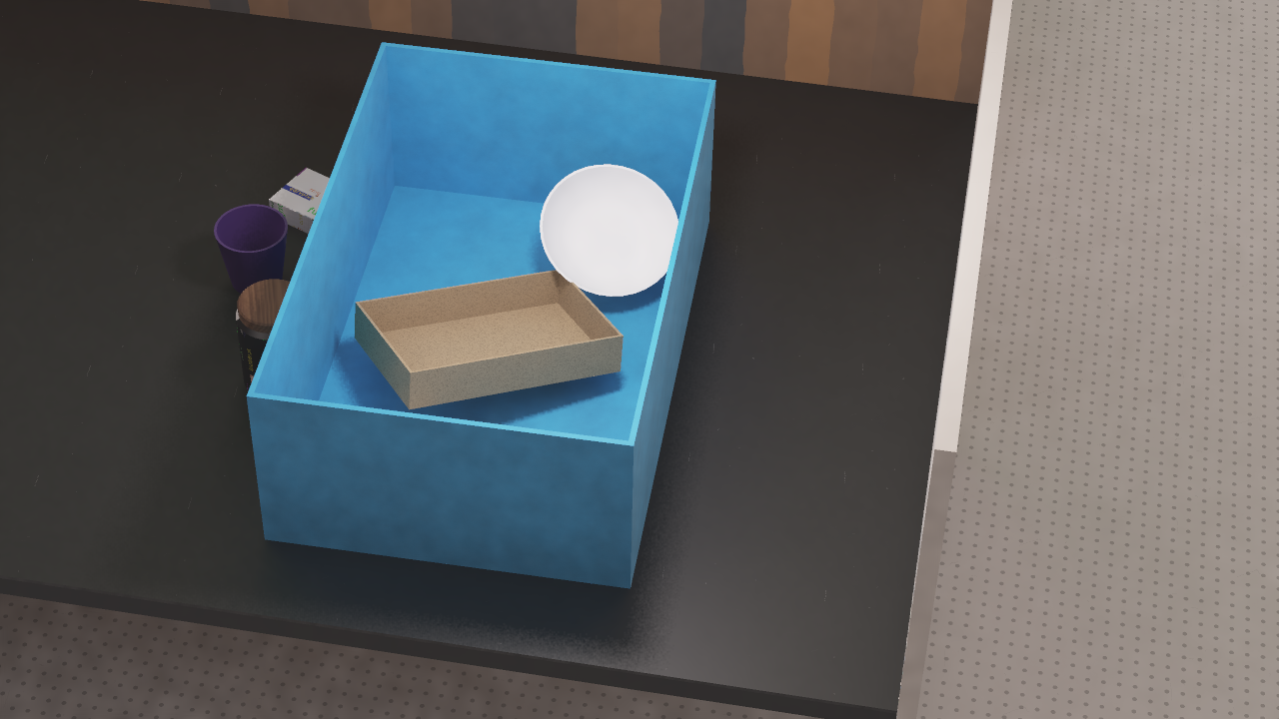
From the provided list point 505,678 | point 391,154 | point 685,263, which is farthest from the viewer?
point 505,678

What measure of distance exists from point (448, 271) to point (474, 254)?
4.3 cm

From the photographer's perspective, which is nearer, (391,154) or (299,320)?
(299,320)

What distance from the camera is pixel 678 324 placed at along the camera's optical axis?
9.553ft

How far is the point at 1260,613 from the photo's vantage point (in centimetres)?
356.6

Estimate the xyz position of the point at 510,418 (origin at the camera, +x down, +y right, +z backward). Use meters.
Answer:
(0.067, -0.146, -2.900)

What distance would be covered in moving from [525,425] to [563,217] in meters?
0.287

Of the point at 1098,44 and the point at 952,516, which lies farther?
the point at 1098,44

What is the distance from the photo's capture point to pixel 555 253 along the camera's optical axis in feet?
9.888

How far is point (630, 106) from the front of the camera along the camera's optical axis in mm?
3038

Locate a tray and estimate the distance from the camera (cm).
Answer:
[487,338], 294.7 cm

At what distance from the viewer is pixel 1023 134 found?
4.306m

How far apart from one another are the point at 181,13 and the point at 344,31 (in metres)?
0.223

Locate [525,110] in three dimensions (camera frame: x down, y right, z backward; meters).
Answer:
(-0.298, -0.137, -3.068)

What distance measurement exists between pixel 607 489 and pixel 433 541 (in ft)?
0.722

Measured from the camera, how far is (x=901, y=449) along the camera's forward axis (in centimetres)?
288.1

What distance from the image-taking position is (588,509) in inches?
104.38

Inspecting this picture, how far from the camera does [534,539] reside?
269.8cm
